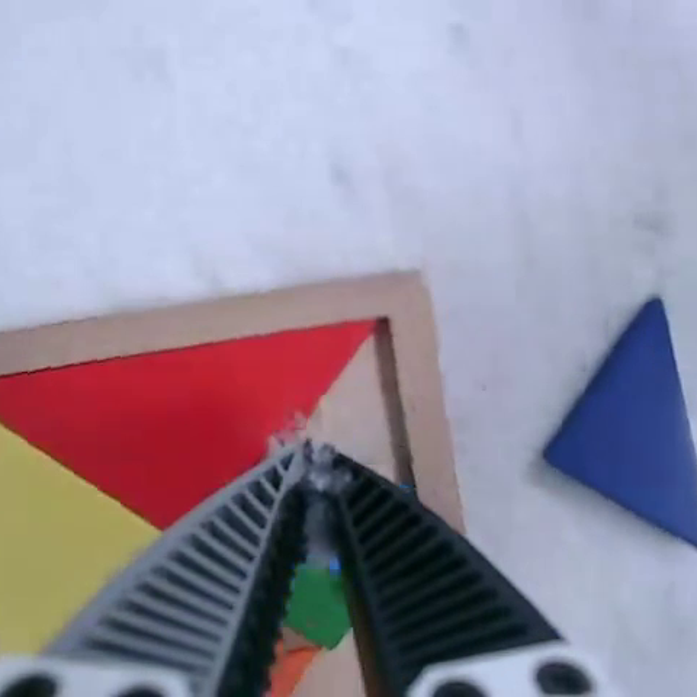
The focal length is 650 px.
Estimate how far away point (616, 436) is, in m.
0.151
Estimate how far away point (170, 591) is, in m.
0.088
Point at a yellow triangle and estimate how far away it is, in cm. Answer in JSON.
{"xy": [51, 537], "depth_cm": 14.8}
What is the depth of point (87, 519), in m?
0.148
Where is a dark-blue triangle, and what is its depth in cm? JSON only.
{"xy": [622, 442], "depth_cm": 15.1}
